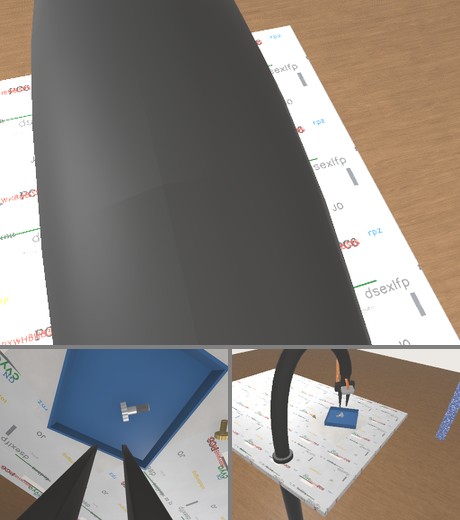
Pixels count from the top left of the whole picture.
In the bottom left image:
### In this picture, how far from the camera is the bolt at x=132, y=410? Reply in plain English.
The distance between the camera and the bolt at x=132, y=410 comes out to 16.7cm.

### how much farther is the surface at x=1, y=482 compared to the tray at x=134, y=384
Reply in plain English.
The surface at x=1, y=482 sits deeper in the scene than the tray at x=134, y=384, by 134.0cm.

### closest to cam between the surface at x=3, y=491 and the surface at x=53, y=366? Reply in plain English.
Between the surface at x=3, y=491 and the surface at x=53, y=366, the one closer to the camera is the surface at x=53, y=366.

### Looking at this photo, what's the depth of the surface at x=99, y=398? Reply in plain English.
The surface at x=99, y=398 is at a depth of 18.0cm.

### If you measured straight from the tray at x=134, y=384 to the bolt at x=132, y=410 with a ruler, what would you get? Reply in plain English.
The direct distance between the tray at x=134, y=384 and the bolt at x=132, y=410 works out to 3.9cm.

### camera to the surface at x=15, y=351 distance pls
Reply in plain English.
The estimated depth of the surface at x=15, y=351 from the camera is 16.1cm.

